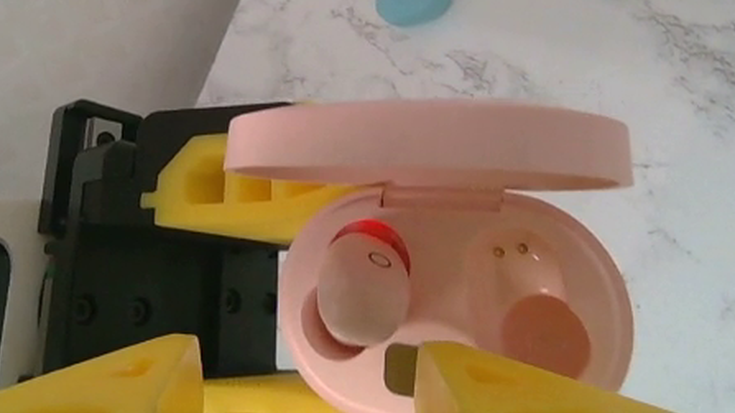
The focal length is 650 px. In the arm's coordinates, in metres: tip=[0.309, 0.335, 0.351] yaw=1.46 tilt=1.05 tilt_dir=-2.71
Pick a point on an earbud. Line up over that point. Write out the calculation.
Earbud: at (362, 282)
Spot straight below the gripper: (375, 358)
Error right in the image: about 0.001 m
Error up in the image: about 0.011 m
Image right, in the arm's axes = (cos(yaw), sin(yaw)) = (cos(1.46), sin(1.46)) = (0.111, 0.994)
Image up, in the arm's axes = (-sin(yaw), cos(yaw)) = (-0.994, 0.111)
Move = error right * image right + error up * image up = 0.001 * (0.111, 0.994) + 0.011 * (-0.994, 0.111) = (-0.011, 0.002) m
Target = tip + move = (0.309, 0.335) + (-0.011, 0.002) = (0.298, 0.337) m
Distance to move = sqrt((-0.011)^2 + 0.002^2) = 0.011 m
Already lined up (within 0.02 m)? 0.011 < 0.02, so yes
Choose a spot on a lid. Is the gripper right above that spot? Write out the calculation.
Lid: at (487, 145)
Spot straight below the gripper: (375, 358)
Error right in the image: about 0.035 m
Error up in the image: about 0.022 m
Image right, in the arm's axes = (cos(yaw), sin(yaw)) = (cos(1.46), sin(1.46)) = (0.111, 0.994)
Image up, in the arm's axes = (-sin(yaw), cos(yaw)) = (-0.994, 0.111)
Move = error right * image right + error up * image up = 0.035 * (0.111, 0.994) + 0.022 * (-0.994, 0.111) = (-0.018, 0.037) m
Target = tip + move = (0.309, 0.335) + (-0.018, 0.037) = (0.291, 0.372) m
Distance to move = sqrt((-0.018)^2 + 0.037^2) = 0.041 m
Lined up (within 0.02 m)? 0.041 >= 0.02, so no
